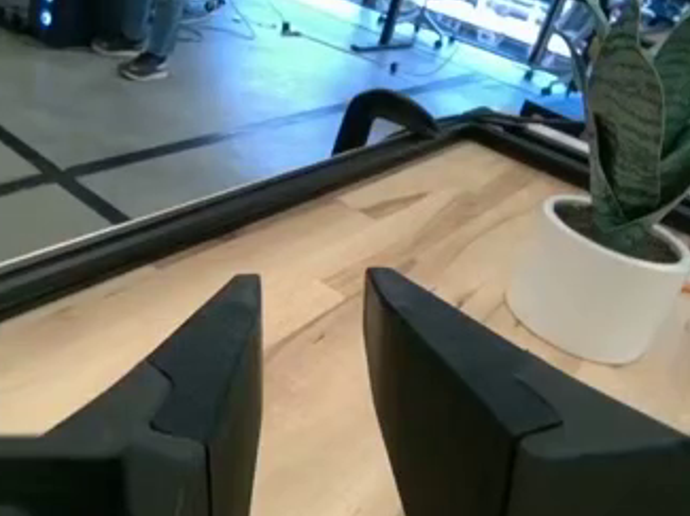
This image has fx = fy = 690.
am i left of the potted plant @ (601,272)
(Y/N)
Y.
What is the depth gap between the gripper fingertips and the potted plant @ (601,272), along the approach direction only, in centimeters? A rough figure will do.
Roughly 28 cm.
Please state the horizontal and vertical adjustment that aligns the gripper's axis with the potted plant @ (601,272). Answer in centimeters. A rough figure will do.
Right by 21 cm, down by 14 cm.
